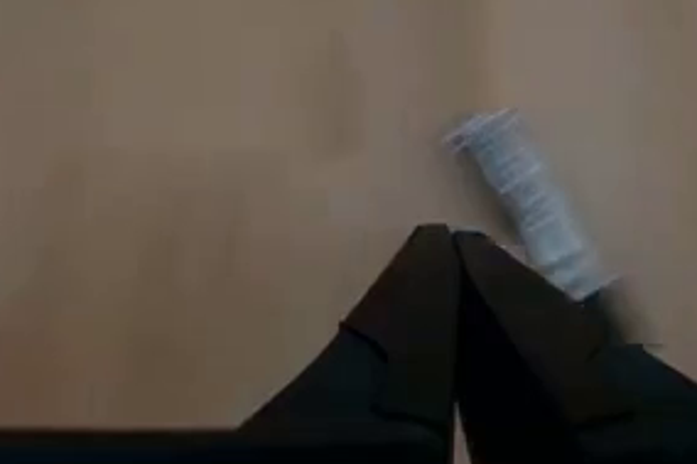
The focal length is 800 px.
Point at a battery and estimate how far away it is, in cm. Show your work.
Position in the image: (528, 207)
Endpoints: (472, 115), (594, 293)
Apparent size = √((594 − 472)² + (293 − 115)²) = 216 px
Actual size ≈ 3.2 cm
Distance = focal length × actual size ÷ apparent size = 800 × 3.2 ÷ 216 = 11.9 cm
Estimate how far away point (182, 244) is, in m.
0.113
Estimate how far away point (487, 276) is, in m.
0.088
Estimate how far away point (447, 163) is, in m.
0.118
